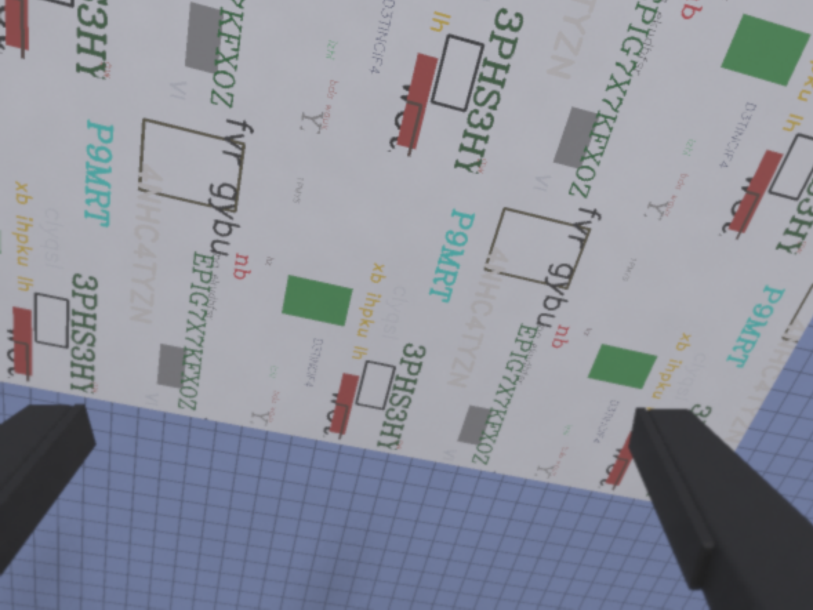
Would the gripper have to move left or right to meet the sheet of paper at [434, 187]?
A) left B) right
B)
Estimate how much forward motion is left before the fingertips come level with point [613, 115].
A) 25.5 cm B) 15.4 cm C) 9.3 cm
C)
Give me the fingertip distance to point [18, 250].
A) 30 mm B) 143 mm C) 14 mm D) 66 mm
B)
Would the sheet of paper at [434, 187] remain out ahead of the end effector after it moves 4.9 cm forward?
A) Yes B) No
A)
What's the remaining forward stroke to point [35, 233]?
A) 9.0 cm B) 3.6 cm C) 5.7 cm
A)
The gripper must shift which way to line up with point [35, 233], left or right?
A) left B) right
A)
